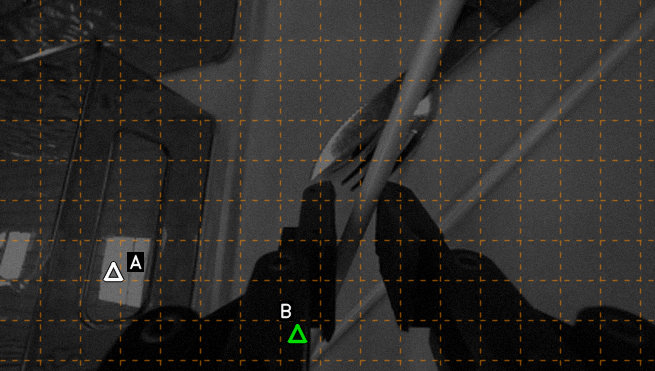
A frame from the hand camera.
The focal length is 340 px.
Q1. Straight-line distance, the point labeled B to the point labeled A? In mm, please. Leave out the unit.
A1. 123

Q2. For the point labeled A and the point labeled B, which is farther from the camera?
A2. point labeled A

